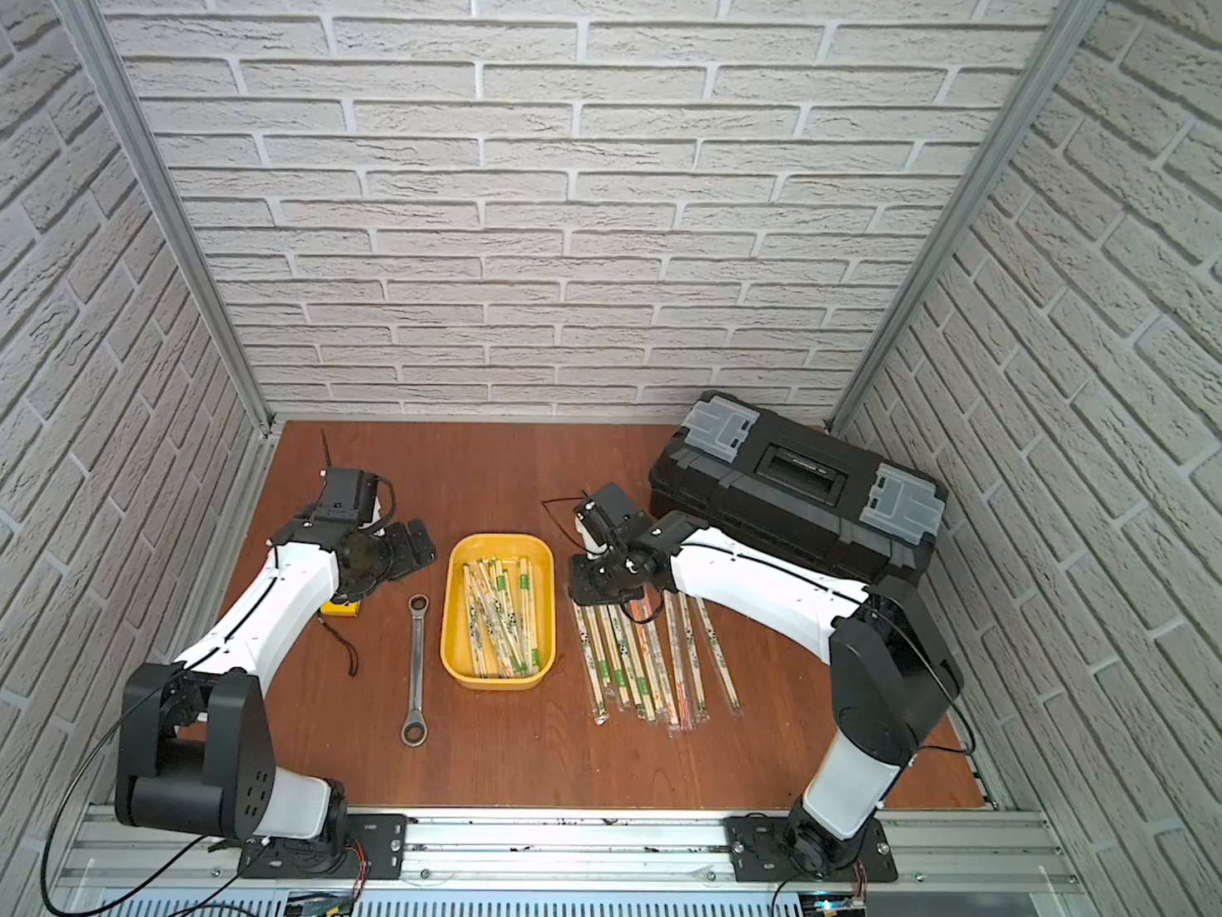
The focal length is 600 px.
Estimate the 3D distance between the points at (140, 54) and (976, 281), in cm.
120.1
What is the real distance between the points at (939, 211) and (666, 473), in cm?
58.1
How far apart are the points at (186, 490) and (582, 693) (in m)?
0.713
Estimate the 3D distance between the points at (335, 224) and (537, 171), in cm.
32.8
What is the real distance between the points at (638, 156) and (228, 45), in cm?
55.9
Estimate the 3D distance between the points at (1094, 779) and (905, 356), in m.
0.678
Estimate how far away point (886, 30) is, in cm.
75.3
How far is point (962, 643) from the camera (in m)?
0.925
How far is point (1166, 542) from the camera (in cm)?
62.7
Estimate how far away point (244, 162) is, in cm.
88.0
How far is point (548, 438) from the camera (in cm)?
120.6
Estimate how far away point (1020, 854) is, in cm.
77.3
